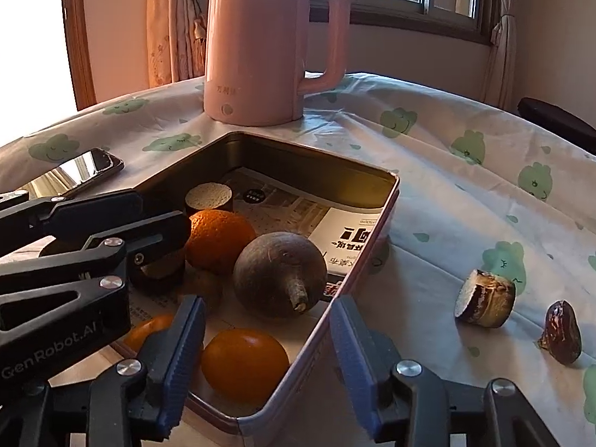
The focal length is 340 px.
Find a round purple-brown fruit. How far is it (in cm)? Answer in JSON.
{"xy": [280, 275], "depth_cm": 15.4}
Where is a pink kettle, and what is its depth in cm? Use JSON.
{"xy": [276, 42], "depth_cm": 36.3}
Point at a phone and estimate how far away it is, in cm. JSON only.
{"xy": [82, 170], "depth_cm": 30.9}
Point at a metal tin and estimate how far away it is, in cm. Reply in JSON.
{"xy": [375, 236], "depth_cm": 18.1}
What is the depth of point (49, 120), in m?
0.916
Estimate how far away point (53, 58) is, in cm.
81.5
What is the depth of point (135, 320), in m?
0.178
